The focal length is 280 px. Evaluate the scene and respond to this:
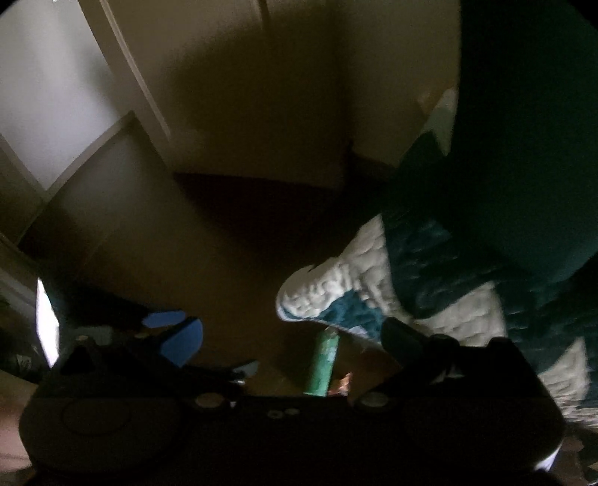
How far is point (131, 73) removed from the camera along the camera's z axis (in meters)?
0.632

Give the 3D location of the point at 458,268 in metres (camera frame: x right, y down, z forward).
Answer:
(0.163, 0.013, 0.246)

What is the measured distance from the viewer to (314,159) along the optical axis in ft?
2.507

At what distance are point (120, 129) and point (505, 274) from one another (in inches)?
88.71

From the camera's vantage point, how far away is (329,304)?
346 millimetres

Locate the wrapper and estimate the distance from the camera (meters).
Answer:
(342, 385), 0.546 meters

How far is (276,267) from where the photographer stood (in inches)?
29.55

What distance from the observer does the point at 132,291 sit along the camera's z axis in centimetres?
81.2

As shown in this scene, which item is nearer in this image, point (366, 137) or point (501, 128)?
point (501, 128)

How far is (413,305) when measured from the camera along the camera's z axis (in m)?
0.250

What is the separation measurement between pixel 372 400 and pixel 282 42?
0.655 m

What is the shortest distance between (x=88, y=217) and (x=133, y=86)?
77.4 cm

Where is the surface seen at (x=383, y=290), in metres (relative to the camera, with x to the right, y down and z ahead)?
(0.087, 0.036, 0.268)

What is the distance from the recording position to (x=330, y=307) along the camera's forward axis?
1.159 feet

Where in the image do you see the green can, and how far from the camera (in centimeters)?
(324, 365), 55.6 centimeters

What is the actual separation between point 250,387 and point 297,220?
1.591 ft

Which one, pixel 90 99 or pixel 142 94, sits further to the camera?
pixel 90 99

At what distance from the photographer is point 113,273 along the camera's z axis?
876mm

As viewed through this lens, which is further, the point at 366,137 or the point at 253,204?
the point at 253,204
